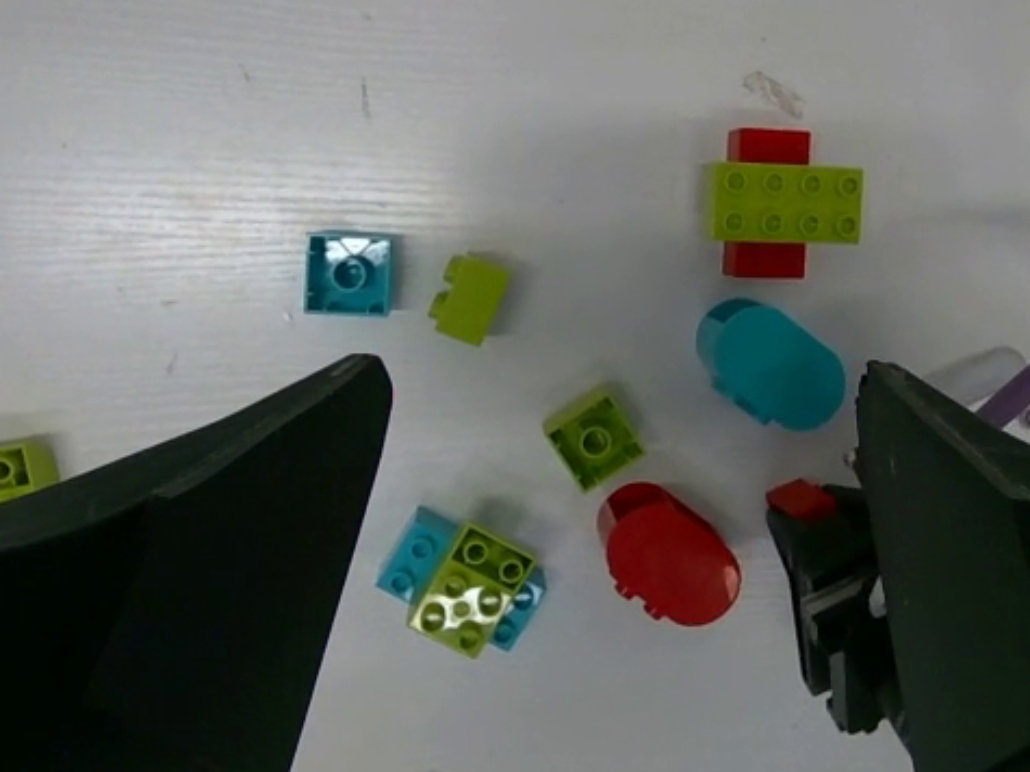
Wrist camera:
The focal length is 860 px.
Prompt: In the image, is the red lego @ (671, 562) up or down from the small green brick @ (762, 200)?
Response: Down

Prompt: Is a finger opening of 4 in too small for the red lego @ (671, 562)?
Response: No

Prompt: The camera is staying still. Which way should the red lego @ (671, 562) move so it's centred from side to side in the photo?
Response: Left

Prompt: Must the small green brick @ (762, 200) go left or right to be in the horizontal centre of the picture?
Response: Left

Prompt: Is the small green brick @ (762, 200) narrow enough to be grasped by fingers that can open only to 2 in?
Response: Yes

